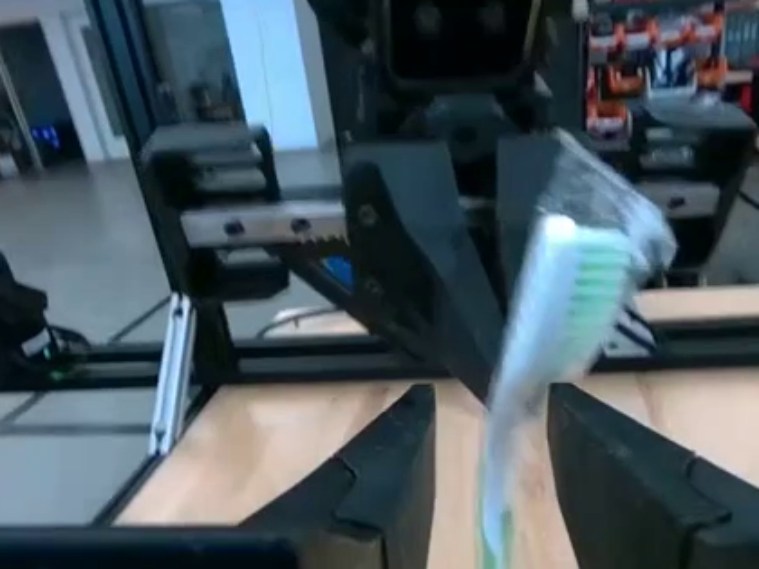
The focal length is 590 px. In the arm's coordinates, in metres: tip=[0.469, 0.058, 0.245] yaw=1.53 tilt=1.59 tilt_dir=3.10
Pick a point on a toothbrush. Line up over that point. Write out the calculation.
Toothbrush: at (584, 268)
Going straight down, the gripper lands at: (489, 404)
Offset right in the image: about 0.016 m
Offset up in the image: about -0.010 m, ignoring height (the point only appears above the landing spot because of the viewpoint)
Image right, in the arm's axes = (cos(yaw), sin(yaw)) = (cos(1.53), sin(1.53)) = (0.041, 0.999)
Image up, in the arm's axes = (-sin(yaw), cos(yaw)) = (-0.999, 0.041)
Move = offset right * image right + offset up * image up = 0.016 * (0.041, 0.999) + (-0.010) * (-0.999, 0.041) = (0.011, 0.016) m
Target = tip + move = (0.469, 0.058) + (0.011, 0.016) = (0.480, 0.074) m
Distance to move = sqrt(0.011^2 + 0.016^2) = 0.019 m
Already lined up (within 0.02 m)? 0.019 < 0.02, so yes
